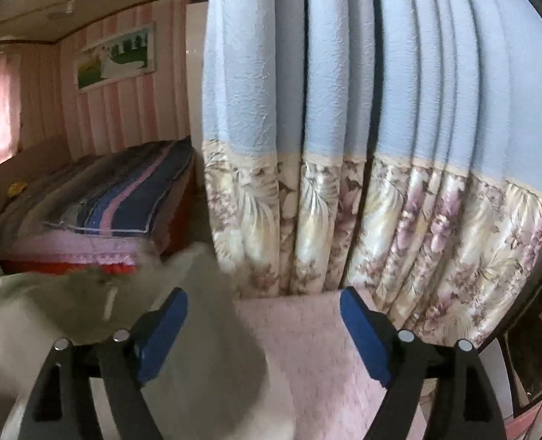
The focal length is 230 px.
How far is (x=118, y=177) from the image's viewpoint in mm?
1497

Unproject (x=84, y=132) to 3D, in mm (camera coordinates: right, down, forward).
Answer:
(-2628, -1273, 2312)

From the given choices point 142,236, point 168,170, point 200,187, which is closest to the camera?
point 142,236

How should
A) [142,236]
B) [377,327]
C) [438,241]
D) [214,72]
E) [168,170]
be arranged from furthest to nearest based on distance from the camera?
[168,170], [142,236], [438,241], [214,72], [377,327]

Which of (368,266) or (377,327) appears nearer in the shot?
(377,327)

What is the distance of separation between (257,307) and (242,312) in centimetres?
2.6

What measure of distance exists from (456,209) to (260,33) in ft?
1.178

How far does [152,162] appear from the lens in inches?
69.70

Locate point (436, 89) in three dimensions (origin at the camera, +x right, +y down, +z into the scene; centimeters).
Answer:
(21.5, -16.9, 20.4)

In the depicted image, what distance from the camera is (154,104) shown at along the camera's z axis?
7.811 ft

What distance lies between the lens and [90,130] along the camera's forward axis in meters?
2.327

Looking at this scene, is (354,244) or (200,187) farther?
(200,187)

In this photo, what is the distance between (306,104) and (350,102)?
0.169ft

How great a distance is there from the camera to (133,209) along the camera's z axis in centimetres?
109.1

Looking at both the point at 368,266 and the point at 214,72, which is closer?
the point at 214,72

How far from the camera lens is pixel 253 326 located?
1.052 ft

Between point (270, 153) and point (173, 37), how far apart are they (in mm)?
2988

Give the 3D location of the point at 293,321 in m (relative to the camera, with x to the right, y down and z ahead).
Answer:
(0.035, 0.154, 0.327)

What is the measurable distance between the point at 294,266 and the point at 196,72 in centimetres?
226.2

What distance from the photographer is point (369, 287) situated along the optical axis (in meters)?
0.380

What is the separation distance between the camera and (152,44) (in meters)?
1.943

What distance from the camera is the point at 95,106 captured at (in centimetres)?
217.8

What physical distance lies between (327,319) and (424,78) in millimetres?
372
